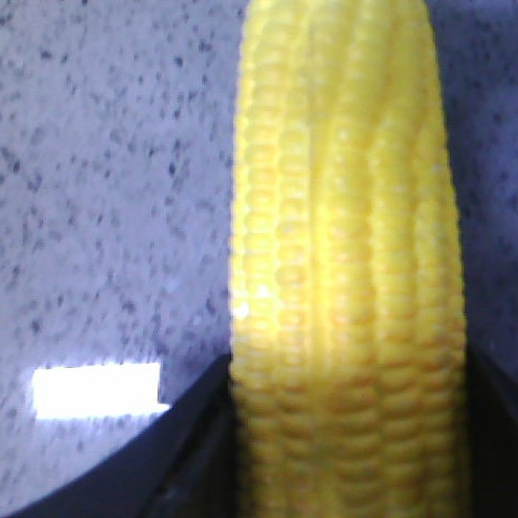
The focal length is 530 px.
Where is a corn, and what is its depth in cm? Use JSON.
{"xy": [348, 302], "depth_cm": 9.0}
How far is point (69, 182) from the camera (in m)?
0.14
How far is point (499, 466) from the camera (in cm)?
7.1
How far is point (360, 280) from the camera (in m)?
0.09
